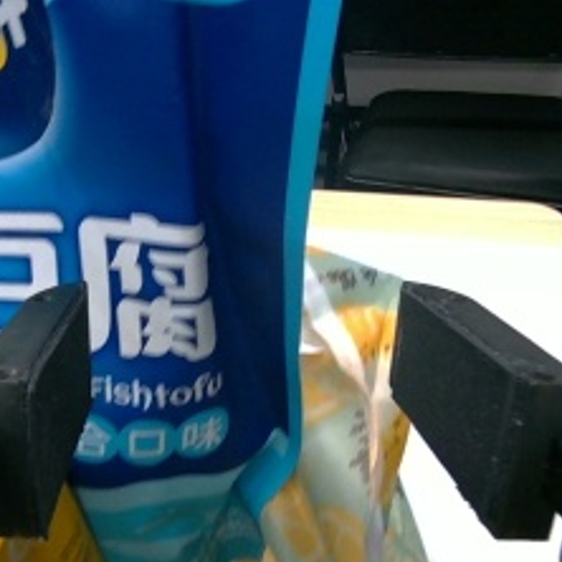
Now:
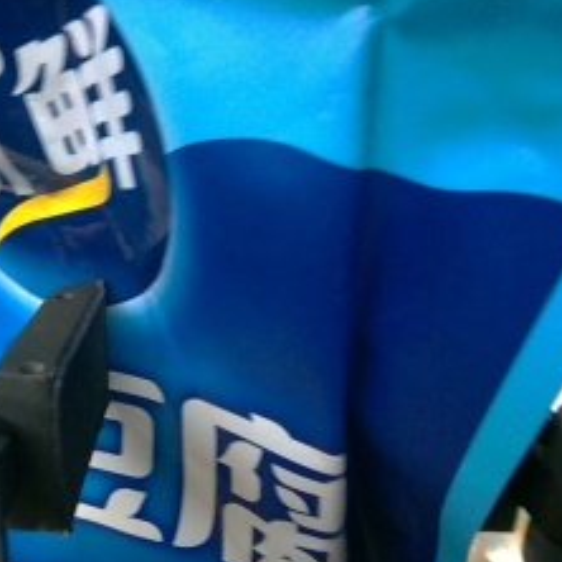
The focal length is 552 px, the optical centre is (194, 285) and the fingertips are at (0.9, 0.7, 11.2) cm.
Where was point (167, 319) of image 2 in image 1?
[60, 155]
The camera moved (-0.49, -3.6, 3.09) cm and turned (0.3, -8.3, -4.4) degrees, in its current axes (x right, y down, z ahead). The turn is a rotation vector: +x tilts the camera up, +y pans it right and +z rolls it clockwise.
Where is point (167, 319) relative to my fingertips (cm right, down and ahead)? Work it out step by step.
In image 1: (60, 155)
Lens distortion: small
Without the rotation = (60, 155) rotated by (-0.3, 8.3, 4.4) degrees = (152, 154)
Disparity in y = 154 - 319 = -165 px
Pixels from centre = 154 - 285 = -131 px
Depth = (focal length · move down - pixels from centre · move ahead) / disparity = (552 · (-3.6) - (-131) · 3.09) / (-165) = (-1987.2 - (-404.79)) / (-165) = -1582.41 / (-165) = 9.6 cm
Right of the camera = (x - centre x) · depth / focal length = (167 - 194) · 9.6 / 552 = -0.5 cm
Down from the camera = (y - centre y) · depth / focal length = (319 - 285) · 9.6 / 552 = 0.6 cm
From the fingertips = (right, down, depth) - fingertips = (-0.5, 0.6, 9.6) - (0.9, 0.7, 11.2) = (-1.4, -0.1, -1.6) cm
Is that point where the fingertips would close? yes
